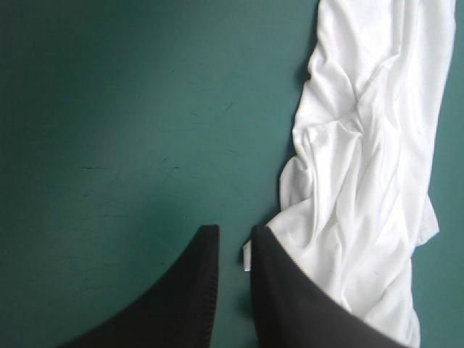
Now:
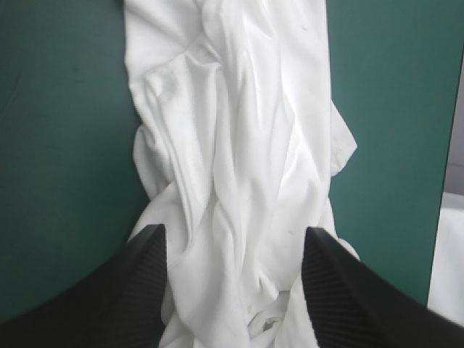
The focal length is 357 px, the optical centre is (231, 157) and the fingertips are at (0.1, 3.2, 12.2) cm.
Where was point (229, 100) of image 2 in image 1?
[361, 160]
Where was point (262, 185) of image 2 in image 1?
[371, 223]
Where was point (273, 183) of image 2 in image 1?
[378, 226]
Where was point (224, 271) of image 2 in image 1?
[333, 269]
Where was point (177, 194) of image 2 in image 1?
[310, 207]
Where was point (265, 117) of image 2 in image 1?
[385, 178]
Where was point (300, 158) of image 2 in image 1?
[396, 220]
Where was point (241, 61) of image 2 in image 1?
[379, 136]
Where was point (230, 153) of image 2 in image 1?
[354, 193]
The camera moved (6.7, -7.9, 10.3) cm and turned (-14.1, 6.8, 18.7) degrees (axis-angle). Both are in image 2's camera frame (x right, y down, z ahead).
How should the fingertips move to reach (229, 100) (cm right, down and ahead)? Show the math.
In image 1: (361, 160)
Lens distortion: small
Corrected for the turn = (361, 160) rotated by (14.1, -6.8, -18.7) degrees = (299, 37)
Disparity in x = 299 − 229 = 70 px
Pixels from centre = 299 − 231 = 68 px
Depth = (focal length × move right − pixels from centre × move ahead) / disparity = (357 × 6.7 − 68 × 10.3) / 70 = (2391.9 − 700.4) / 70 = 1691.5 / 70 = 24.2 cm
Right of the camera = (x − centre x) × depth / focal length = (229 − 231) × 24.2 / 357 = -0.1 cm
Down from the camera = (y − centre y) × depth / focal length = (100 − 157) × 24.2 / 357 = -3.9 cm
Offset = (right, down, depth) − fingertips = (-0.1, -3.9, 24.2) − (0.1, 3.2, 12.2) = (-0.2, -7.1, 12.0) cm
Between the fingers? no
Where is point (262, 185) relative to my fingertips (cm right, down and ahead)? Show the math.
In image 1: (371, 223)
Lens distortion: small
Corrected for the turn = (371, 223) rotated by (14.1, -6.8, -18.7) degrees = (324, 95)
Disparity in y = 95 − 185 = -90 px
Pixels from centre = 95 − 157 = -62 px
Depth = (focal length × move down − pixels from centre × move ahead) / disparity = (357 × (-7.9) − (-62) × 10.3) / (-90) = (-2820.3 − (-638.6)) / (-90) = -2181.7 / (-90) = 24.2 cm
Right of the camera = (x − centre x) × depth / focal length = (262 − 231) × 24.2 / 357 = 2.1 cm
Down from the camera = (y − centre y) × depth / focal length = (185 − 157) × 24.2 / 357 = 1.9 cm
Offset = (right, down, depth) − fingertips = (2.1, 1.9, 24.2) − (0.1, 3.2, 12.2) = (2.0, -1.3, 12.0) cm
Between the fingers? no
